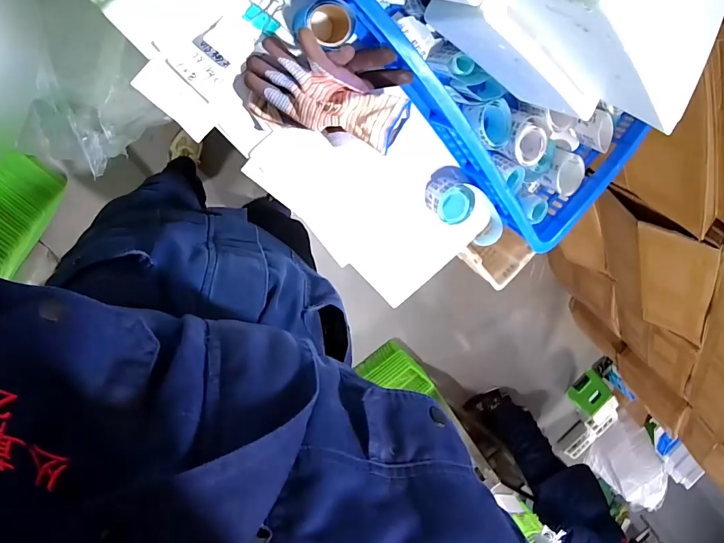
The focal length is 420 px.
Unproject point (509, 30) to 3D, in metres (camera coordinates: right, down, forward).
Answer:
(0.133, -0.205, 0.303)

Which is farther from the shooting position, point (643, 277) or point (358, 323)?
point (358, 323)

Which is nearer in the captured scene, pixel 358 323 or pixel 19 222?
pixel 19 222

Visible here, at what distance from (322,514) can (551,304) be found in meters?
2.104

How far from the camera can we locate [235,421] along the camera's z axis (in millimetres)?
167

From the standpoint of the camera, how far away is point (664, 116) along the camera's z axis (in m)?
0.272

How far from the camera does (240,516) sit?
13.0 cm

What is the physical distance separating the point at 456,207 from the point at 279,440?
475 mm

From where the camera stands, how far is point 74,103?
0.649 m

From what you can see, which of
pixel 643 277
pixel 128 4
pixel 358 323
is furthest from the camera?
pixel 358 323

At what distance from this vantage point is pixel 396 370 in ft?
5.570

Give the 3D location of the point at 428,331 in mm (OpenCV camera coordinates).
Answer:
(297, 267, 1835)

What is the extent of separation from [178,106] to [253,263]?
201 millimetres

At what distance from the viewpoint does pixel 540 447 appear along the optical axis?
193.8cm

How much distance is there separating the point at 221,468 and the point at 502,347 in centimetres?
207.7

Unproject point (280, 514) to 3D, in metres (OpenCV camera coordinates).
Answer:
(-0.030, 0.098, 0.145)

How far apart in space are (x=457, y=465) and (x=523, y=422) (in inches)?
85.66

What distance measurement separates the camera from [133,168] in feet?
3.523

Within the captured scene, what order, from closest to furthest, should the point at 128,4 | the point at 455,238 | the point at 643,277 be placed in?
the point at 128,4 → the point at 455,238 → the point at 643,277

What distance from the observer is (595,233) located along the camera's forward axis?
1.208m

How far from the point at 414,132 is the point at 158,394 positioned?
1.500 feet

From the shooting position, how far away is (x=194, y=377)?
0.176m

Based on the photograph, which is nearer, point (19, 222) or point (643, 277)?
point (19, 222)
